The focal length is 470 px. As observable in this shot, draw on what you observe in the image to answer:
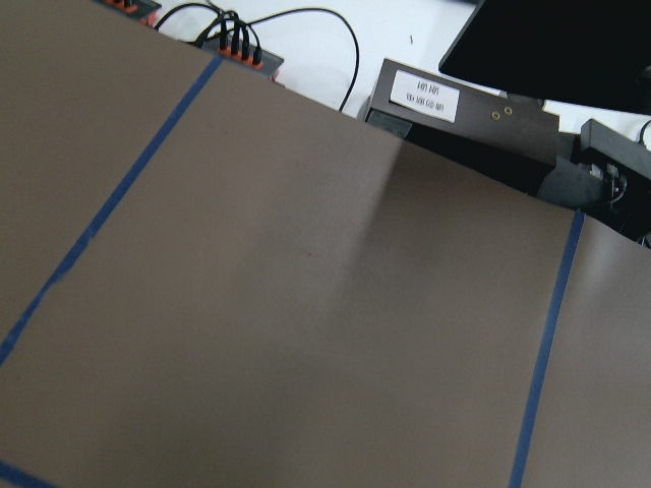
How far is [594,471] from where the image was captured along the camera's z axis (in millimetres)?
387

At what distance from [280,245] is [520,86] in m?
0.29

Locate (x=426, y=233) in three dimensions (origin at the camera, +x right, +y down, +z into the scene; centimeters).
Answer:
(9.4, -0.9, 44.4)

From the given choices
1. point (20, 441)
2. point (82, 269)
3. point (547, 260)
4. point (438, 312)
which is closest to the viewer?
point (20, 441)

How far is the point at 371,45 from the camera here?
0.66 meters

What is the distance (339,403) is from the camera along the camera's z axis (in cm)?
37.5

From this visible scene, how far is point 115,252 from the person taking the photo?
15.37 inches

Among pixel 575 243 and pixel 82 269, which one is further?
pixel 575 243

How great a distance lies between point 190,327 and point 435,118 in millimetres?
354

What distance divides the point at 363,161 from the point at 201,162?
0.506 feet

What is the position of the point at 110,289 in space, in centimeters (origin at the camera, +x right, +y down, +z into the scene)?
(-17.4, 3.8, 37.9)

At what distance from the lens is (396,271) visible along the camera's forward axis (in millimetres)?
425

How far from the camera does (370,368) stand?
15.32 inches

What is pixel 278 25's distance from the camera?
63.7 centimetres

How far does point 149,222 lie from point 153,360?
4.63 inches

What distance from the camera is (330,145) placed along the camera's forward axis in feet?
1.52

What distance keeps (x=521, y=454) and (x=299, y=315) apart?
0.21 metres

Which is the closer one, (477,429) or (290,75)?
(477,429)

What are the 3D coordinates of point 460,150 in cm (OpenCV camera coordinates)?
(15.6, -10.7, 54.9)

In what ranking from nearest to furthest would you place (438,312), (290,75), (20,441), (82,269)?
(20,441) → (82,269) → (438,312) → (290,75)

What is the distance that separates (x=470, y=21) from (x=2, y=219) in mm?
430

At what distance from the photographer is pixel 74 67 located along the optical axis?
449 millimetres

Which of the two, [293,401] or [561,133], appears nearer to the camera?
[293,401]
